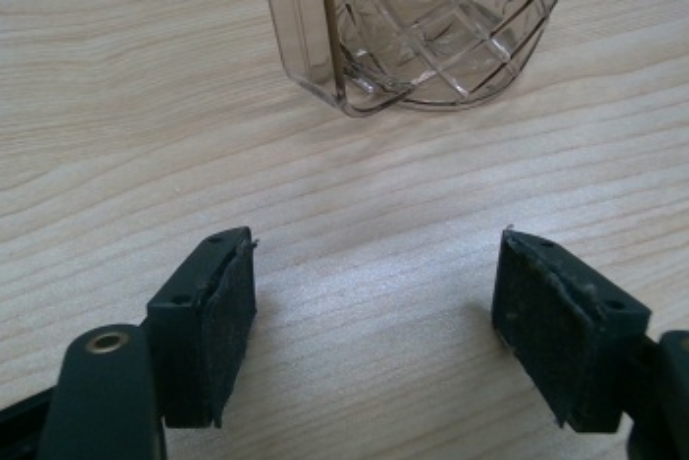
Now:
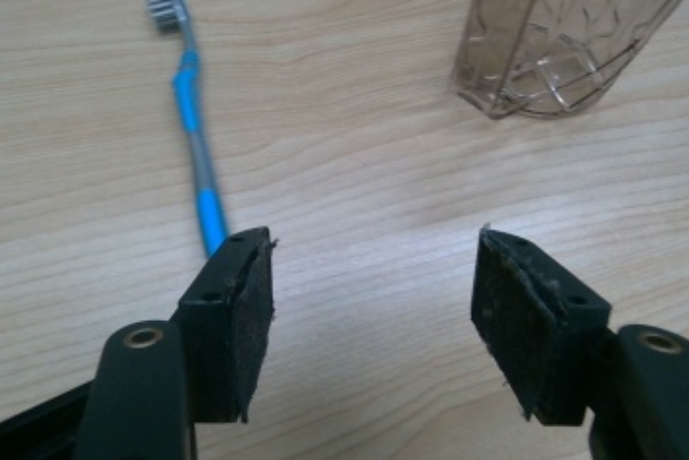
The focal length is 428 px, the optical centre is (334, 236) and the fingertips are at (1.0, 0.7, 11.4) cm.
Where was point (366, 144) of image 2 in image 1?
[183, 164]
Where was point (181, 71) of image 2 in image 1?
out of view
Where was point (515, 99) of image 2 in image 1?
[391, 86]
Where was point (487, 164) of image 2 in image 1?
[362, 179]
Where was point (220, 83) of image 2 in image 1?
out of view
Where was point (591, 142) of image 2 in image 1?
[507, 139]
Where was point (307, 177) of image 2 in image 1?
[87, 219]
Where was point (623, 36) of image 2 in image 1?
out of view
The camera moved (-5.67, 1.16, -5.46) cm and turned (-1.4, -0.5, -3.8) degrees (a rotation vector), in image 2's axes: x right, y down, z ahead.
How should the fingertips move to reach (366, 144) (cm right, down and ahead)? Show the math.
Match in image 1: (183, 164)
Lens distortion: small
Corrected for the turn = (183, 164) rotated by (1.4, 0.5, 3.8) degrees = (192, 144)
Disparity in x = 192 − 366 = -174 px
Pixels from centre = 192 − 334 = -142 px
Depth = (focal length × move right − pixels from centre × move ahead) / disparity = (428 × (-5.67) − (-142) × (-5.46)) / (-174) = (-2426.76 − 775.32) / (-174) = -3202.08 / (-174) = 18.4 cm
Right of the camera = (x − centre x) × depth / focal length = (366 − 334) × 18.4 / 428 = 1.4 cm
Down from the camera = (y − centre y) × depth / focal length = (144 − 236) × 18.4 / 428 = -4.0 cm
From the fingertips = (right, down, depth) − fingertips = (1.4, -4.0, 18.4) − (1.0, 0.7, 11.4) = (0.4, -4.7, 7.0) cm
Between the fingers? no
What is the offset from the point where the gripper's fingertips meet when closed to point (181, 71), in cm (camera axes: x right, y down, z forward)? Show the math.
Match in image 1: out of view, so can't triangulate
Depth ≈ 18.7 cm
Right of the camera = (x − centre x) × depth / focal length = (181 − 334) × 18.7 / 428 = -6.7 cm
Down from the camera = (y − centre y) × depth / focal length = (71 − 236) × 18.7 / 428 = -7.2 cm
From the fingertips = (right, down, depth) − fingertips = (-6.7, -7.2, 18.7) − (1.0, 0.7, 11.4) = (-7.7, -7.9, 7.3) cm
Between the fingers? no
